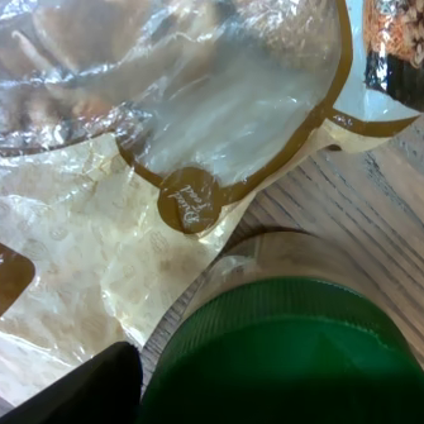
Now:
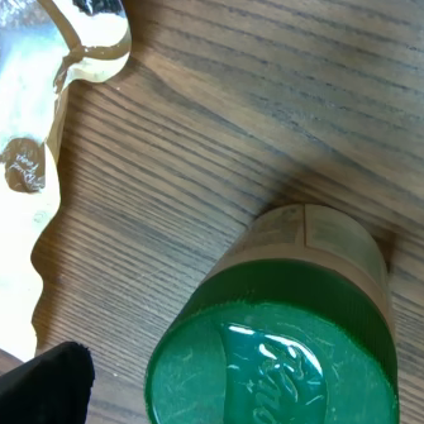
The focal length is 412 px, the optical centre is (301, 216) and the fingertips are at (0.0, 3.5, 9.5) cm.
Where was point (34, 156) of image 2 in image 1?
[207, 194]
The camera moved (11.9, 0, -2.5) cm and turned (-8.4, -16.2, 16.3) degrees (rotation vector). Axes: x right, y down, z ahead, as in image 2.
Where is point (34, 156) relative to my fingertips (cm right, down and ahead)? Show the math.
In image 1: (207, 194)
Lens distortion: small
Corrected for the turn = (207, 194) rotated by (8.4, 16.2, -16.3) degrees = (312, 145)
Disparity in x = 312 - 34 = 278 px
Pixels from centre = 312 - 301 = 11 px
Depth = (focal length * move right - pixels from centre * move ahead) / disparity = (412 * 11.9 - 11 * (-2.5)) / 278 = (4902.8 - (-27.5)) / 278 = 4930.3 / 278 = 17.7 cm
Right of the camera = (x - centre x) * depth / focal length = (34 - 301) * 17.7 / 412 = -11.5 cm
Down from the camera = (y - centre y) * depth / focal length = (156 - 216) * 17.7 / 412 = -2.6 cm
From the fingertips = (right, down, depth) - fingertips = (-11.5, -2.6, 17.7) - (0.0, 3.5, 9.5) = (-11.5, -6.1, 8.2) cm
Is that point where the fingertips would close? no
